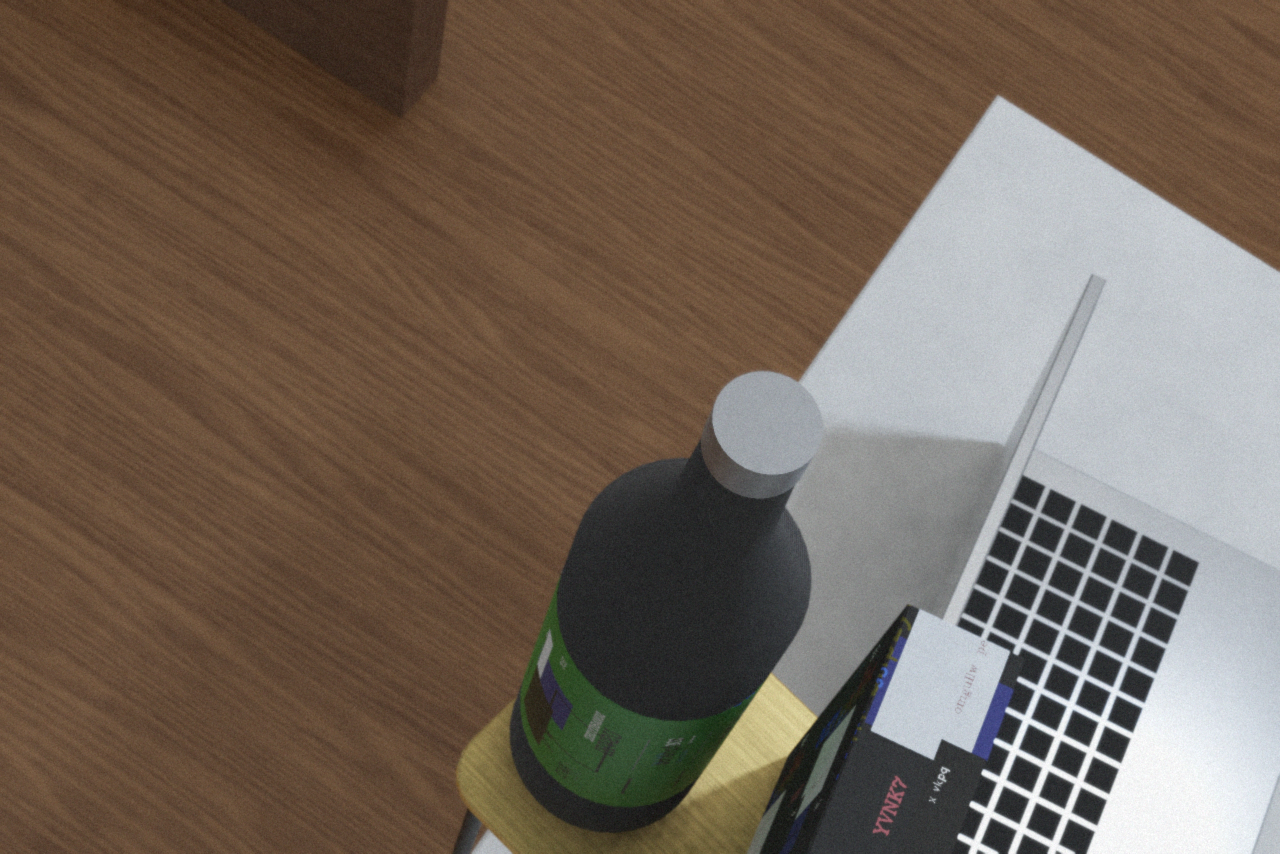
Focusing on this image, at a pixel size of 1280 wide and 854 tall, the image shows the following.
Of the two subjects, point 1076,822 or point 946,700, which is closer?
point 946,700

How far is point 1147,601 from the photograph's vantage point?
1.26m

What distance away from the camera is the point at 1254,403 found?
1337 mm

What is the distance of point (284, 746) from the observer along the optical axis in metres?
2.12

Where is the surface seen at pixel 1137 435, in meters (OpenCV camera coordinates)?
(0.286, 0.005, 1.317)

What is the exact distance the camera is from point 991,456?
4.254 ft

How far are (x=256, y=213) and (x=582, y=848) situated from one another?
1.57 metres

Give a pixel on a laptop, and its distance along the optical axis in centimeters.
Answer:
(1114, 660), 124.4 centimeters

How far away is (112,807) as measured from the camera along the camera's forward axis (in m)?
2.08

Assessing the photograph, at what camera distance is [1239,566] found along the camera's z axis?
1279 millimetres

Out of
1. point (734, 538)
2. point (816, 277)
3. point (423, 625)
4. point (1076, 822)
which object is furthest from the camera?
point (816, 277)

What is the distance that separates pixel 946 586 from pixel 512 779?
37.7 cm

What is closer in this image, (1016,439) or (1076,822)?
(1016,439)

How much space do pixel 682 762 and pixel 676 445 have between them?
1.53m

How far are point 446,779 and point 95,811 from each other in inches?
12.58

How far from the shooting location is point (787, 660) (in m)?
1.23

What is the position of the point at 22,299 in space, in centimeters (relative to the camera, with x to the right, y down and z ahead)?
(-61.0, -12.6, 226.2)

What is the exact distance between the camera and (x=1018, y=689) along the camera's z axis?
1.23 m
